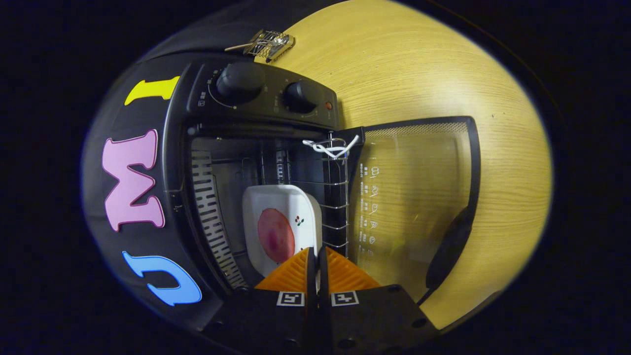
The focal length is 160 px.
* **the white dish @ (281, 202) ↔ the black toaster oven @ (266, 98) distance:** 5.1 inches
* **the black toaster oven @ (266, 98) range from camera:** 4.5 inches
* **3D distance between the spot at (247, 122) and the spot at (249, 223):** 7.4 inches
